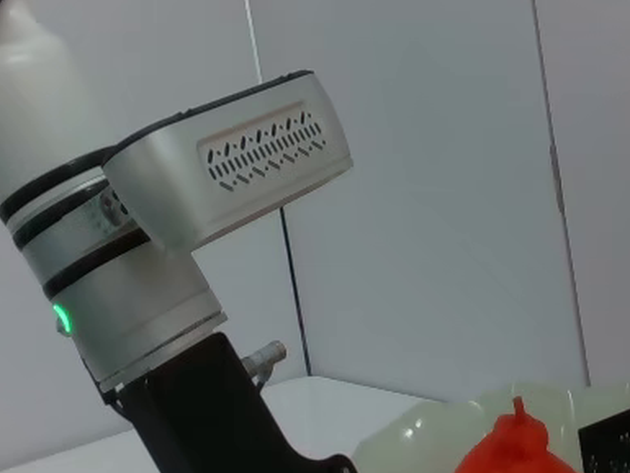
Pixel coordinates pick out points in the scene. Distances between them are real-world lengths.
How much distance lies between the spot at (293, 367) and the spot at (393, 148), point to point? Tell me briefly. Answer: About 12.0 in, straight-line.
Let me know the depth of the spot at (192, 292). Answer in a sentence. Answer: Its depth is about 15.3 in.
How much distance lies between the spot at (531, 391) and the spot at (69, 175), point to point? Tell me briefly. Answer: Roughly 14.9 in in a straight line.
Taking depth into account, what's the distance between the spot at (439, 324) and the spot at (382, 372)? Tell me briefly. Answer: 4.4 in or so.
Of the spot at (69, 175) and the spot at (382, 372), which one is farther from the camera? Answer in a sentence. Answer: The spot at (382, 372) is farther.
